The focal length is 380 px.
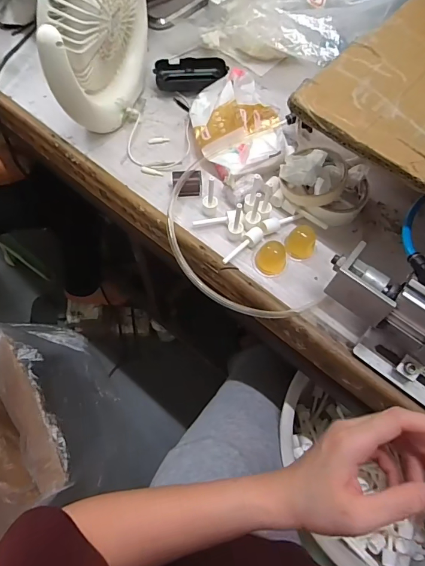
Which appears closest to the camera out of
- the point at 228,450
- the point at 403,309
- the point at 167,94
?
the point at 403,309

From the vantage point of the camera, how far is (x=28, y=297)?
1191mm

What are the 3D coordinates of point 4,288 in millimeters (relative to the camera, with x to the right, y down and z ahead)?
(-655, 18, 1193)

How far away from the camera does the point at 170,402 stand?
1151mm

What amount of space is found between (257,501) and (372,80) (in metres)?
0.423

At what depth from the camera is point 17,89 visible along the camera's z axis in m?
0.588

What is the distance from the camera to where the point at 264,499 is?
28.5 centimetres

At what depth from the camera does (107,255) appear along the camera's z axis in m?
1.076

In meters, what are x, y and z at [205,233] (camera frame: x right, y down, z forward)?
(-0.009, -0.065, 0.494)

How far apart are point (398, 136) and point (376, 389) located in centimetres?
26.2

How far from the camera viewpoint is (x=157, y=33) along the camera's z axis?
64.0 cm

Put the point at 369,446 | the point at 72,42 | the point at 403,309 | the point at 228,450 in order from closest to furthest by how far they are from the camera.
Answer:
the point at 369,446
the point at 403,309
the point at 72,42
the point at 228,450

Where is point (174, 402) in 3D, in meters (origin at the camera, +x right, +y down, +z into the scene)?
(-0.115, 0.364, 1.149)

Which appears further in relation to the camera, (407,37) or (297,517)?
(407,37)

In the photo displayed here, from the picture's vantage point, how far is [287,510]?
27.5 centimetres

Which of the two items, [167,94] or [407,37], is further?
[167,94]

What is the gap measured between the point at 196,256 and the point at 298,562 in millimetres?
362

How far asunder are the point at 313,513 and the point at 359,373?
0.610 feet

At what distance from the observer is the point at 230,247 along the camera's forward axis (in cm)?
48.0

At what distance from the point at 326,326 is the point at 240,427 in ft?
0.677

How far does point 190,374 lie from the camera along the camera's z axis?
1.127 metres

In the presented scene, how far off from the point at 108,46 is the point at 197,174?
0.614 ft

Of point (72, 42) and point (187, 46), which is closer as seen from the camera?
point (72, 42)
